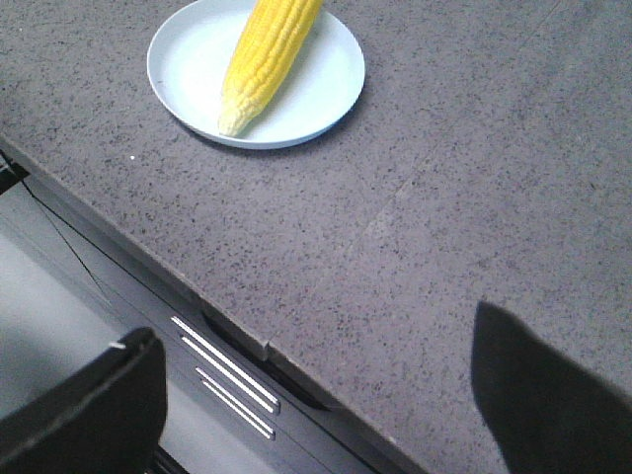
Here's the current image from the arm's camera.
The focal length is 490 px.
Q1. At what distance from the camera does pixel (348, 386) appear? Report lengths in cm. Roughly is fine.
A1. 31 cm

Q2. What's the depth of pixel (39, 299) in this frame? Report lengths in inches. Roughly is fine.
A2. 45 in

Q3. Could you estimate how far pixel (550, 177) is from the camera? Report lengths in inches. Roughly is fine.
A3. 16 in

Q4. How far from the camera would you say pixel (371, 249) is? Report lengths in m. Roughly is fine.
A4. 0.36 m

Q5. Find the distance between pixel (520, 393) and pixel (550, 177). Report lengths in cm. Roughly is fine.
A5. 36 cm

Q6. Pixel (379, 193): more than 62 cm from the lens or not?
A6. Nope

